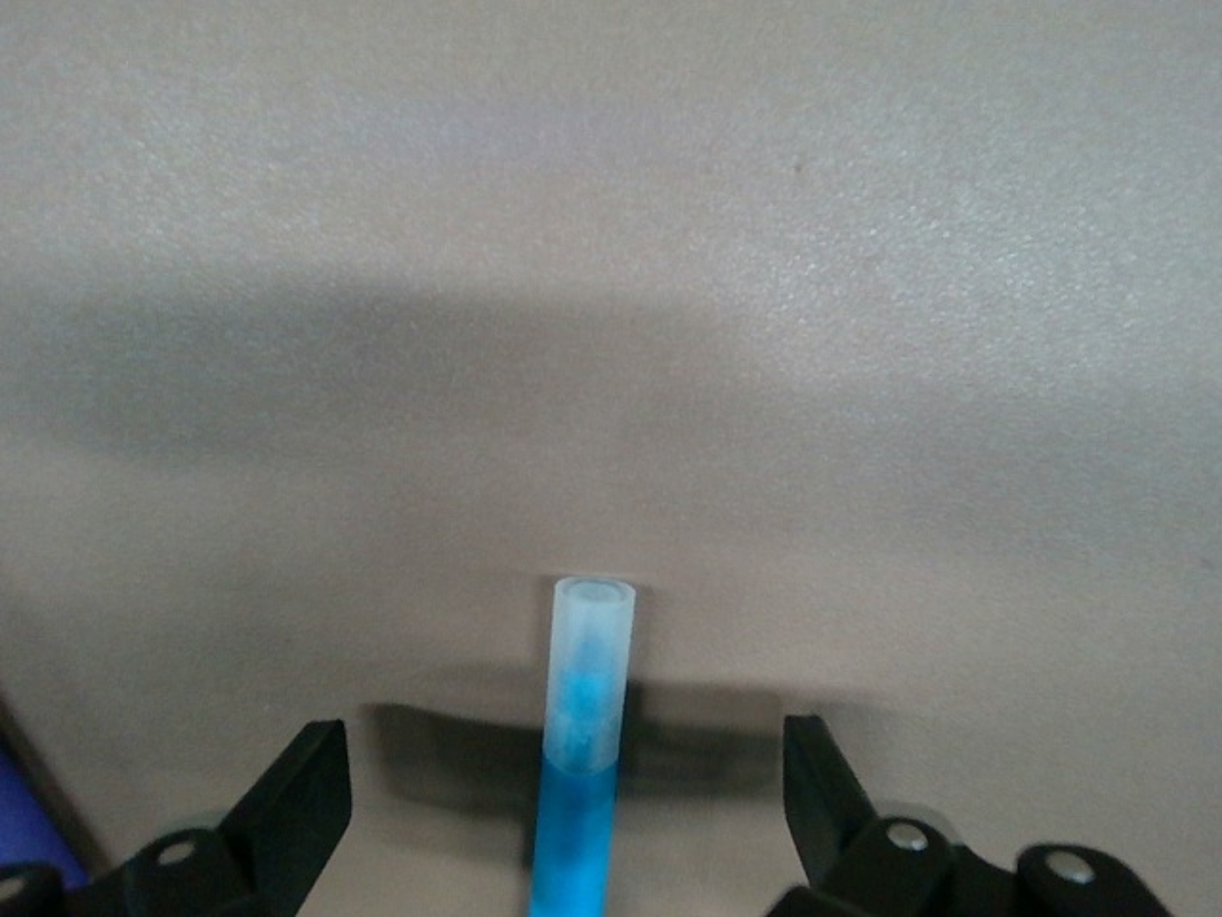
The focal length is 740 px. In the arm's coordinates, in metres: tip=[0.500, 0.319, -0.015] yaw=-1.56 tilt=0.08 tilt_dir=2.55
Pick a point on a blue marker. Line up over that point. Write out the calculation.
Blue marker: pixel (581, 767)
Spot straight below the gripper: (567, 730)
Gap right in the picture ≈ 0.005 m
Gap up in the picture ≈ 0.008 m (as if seen from straight overhead; perspective puts the point's pixel below the landing spot)
Picture right, in the arm's axes = (cos(yaw), sin(yaw)) = (cos(-1.56), sin(-1.56)) = (0.011, -1.000)
Picture up, in the arm's axes = (-sin(yaw), cos(yaw)) = (1.000, 0.011)
Move = gap right × picture right + gap up × picture up = 0.005 × (0.011, -1.000) + 0.008 × (1.000, 0.011) = (0.008, -0.005) m
Goal = tip + move = (0.500, 0.319) + (0.008, -0.005) = (0.508, 0.314) m
Length of the move = √(0.008² + (-0.005)²) = 0.009 m
Already lined up (within 0.02 m)? 0.009 < 0.02, so yes
